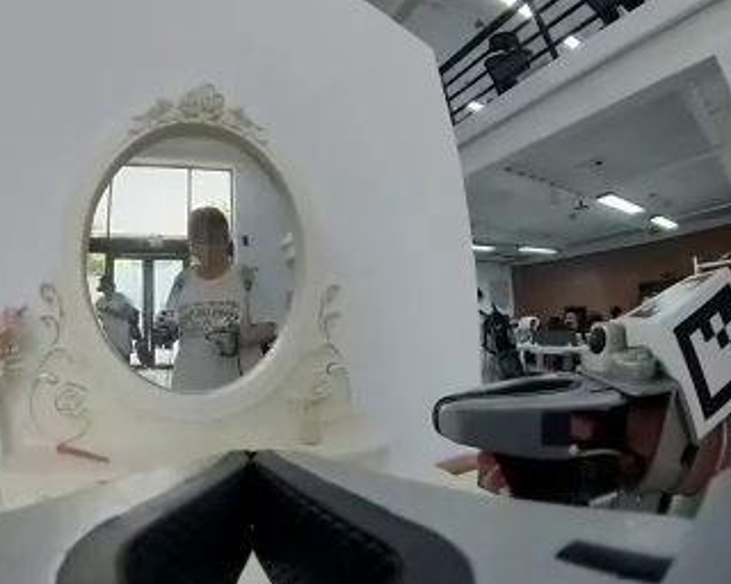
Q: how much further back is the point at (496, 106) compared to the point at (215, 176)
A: 245.3 centimetres
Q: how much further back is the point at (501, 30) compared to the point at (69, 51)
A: 283.0 centimetres
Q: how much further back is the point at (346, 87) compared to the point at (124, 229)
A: 32.0 centimetres
